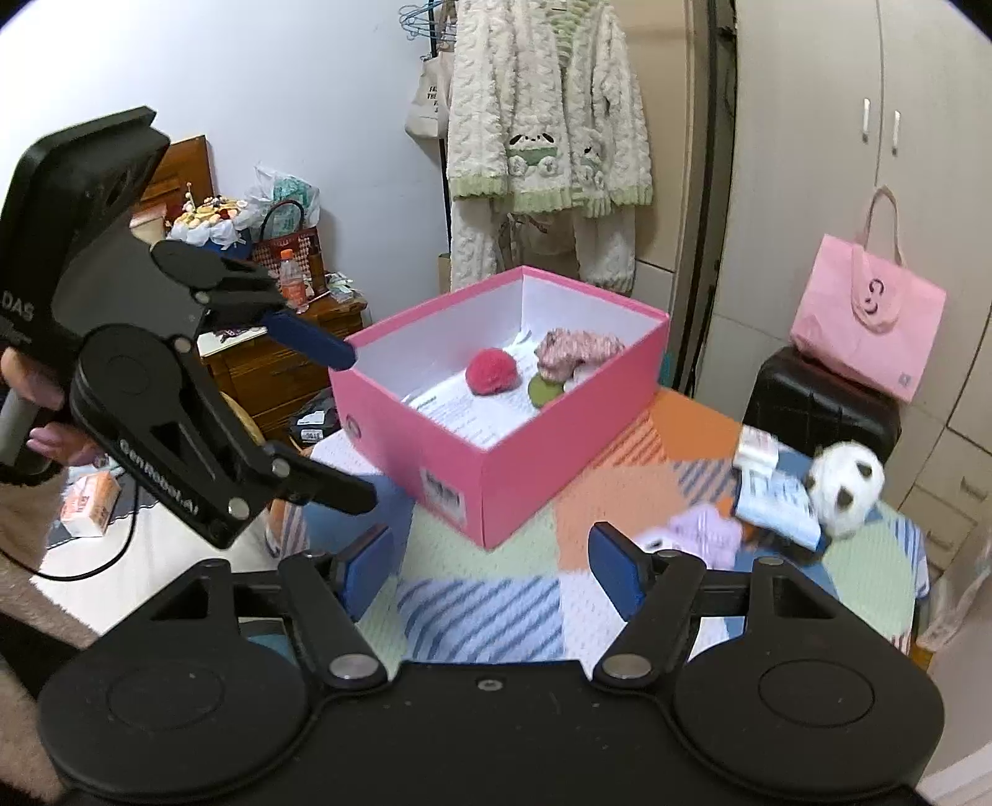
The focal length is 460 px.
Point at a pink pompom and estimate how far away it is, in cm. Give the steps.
Pixel: (492, 371)
Endpoints: (464, 378), (515, 364)
Size in pixels = √((515 - 464)² + (378 - 364)²) = 53 px
Physical size ≈ 5.9 cm
Depth = focal length × physical size / size in pixels = 460 × 5.9 / 53 = 51.2 cm
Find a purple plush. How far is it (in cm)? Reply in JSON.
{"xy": [705, 526], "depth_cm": 31.1}
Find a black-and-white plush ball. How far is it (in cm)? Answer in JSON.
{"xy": [848, 487], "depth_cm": 30.1}
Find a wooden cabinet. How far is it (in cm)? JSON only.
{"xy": [273, 371], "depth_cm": 109.9}
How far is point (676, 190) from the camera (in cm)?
106.8
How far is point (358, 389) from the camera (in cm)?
36.6
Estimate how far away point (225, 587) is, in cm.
7.2
